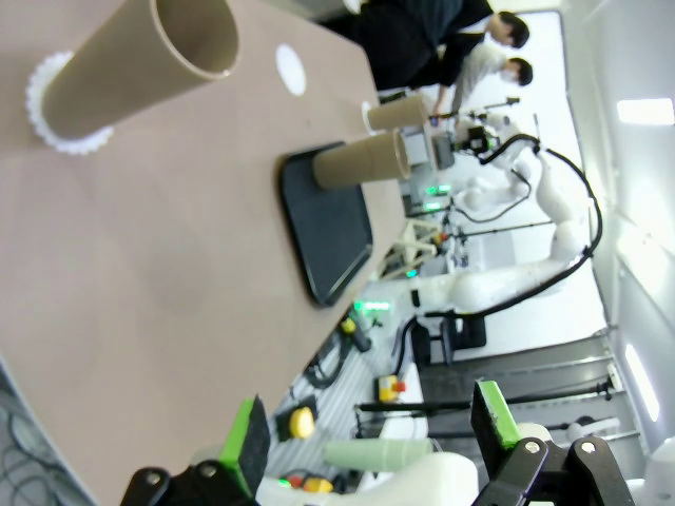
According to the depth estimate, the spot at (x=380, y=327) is 1.19 m from the camera.
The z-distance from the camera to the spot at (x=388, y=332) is 1.23 m.
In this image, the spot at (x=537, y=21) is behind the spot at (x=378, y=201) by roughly 1.91 m.
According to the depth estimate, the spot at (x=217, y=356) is 0.41 m from the camera.
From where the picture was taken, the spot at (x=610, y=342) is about 3.87 m away.
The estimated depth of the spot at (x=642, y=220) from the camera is 2.99 m.
